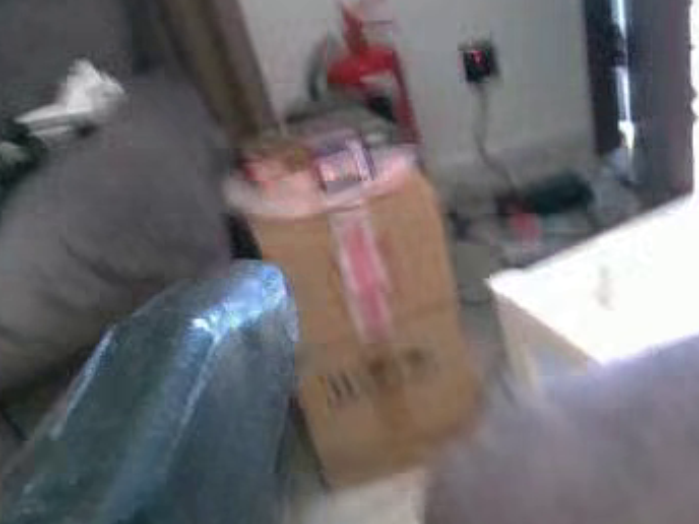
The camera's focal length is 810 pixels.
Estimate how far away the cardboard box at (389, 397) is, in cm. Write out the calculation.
Physical size ≈ 23.7 cm
Opposite edges: (308, 421), (474, 374)
Size in the image = √((474 − 308)² + (421 − 374)²) = 173 px
Distance = focal length × physical size / size in the image = 810 × 23.7 / 173 = 111.0 cm
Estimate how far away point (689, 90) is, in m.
0.956
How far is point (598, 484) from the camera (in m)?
0.348
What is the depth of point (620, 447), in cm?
36.2
